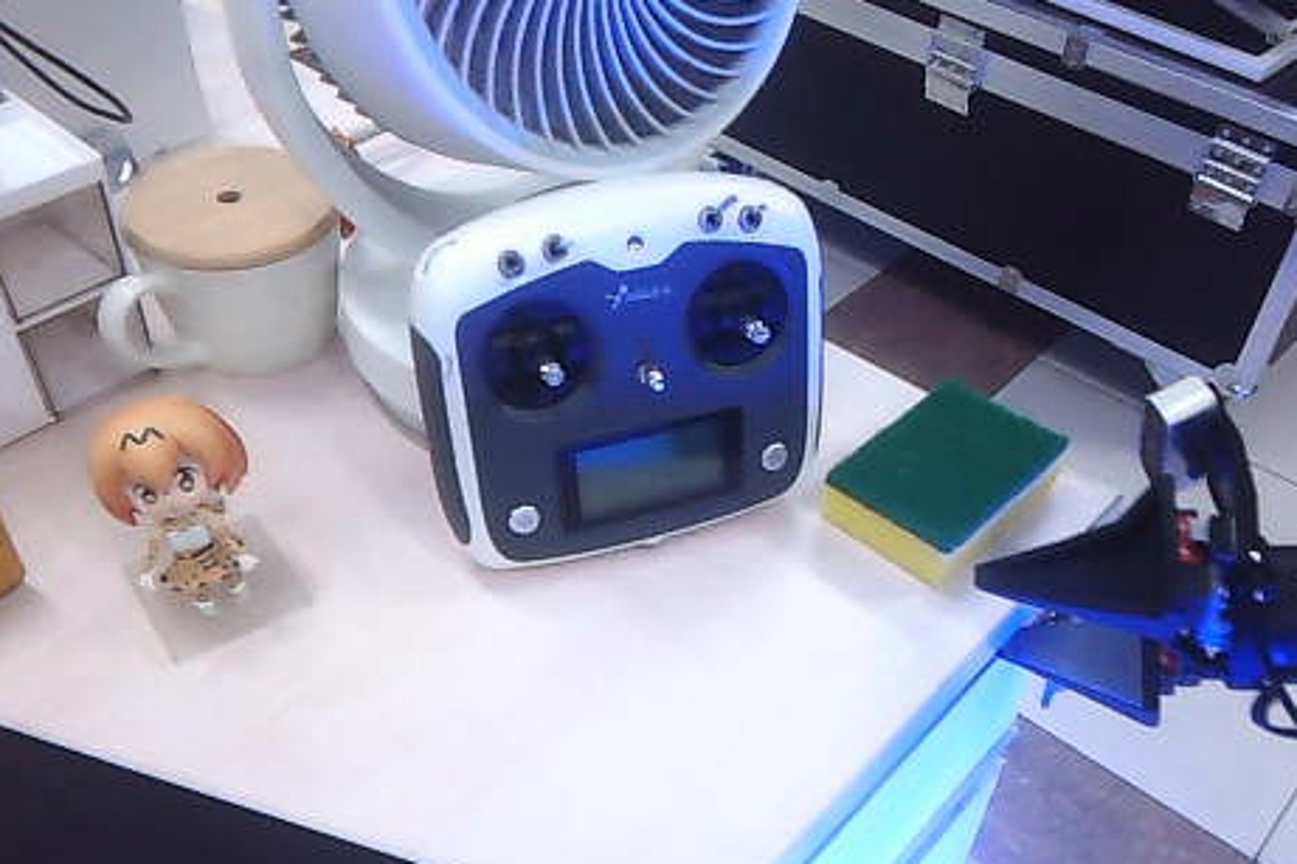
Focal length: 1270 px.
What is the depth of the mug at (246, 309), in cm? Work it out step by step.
Real size ≈ 11.2 cm
Edges: (103, 336), (336, 293)
Apparent size = √((336 - 103)² + (336 - 293)²) = 237 px
Distance from the camera = focal length · real size / apparent size = 1270 · 11.2 / 237 = 60.0 cm
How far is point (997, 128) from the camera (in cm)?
180.0
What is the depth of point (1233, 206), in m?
1.605
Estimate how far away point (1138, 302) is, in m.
1.782
